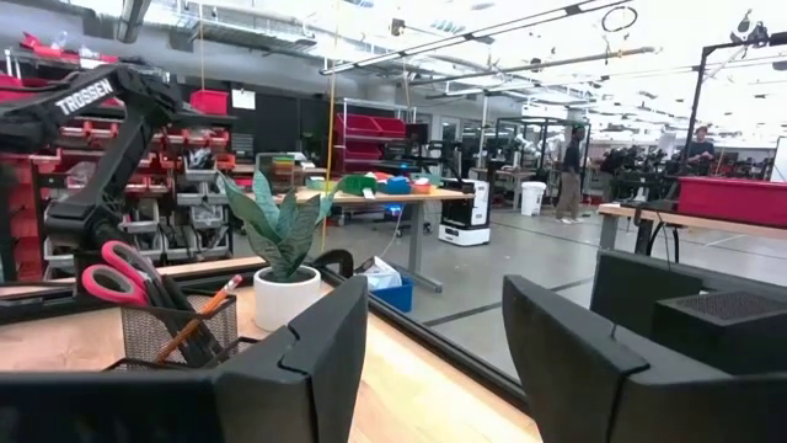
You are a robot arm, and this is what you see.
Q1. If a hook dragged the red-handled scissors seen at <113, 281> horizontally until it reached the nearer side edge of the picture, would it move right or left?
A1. Left

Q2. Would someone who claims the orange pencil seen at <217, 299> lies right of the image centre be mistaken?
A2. Yes

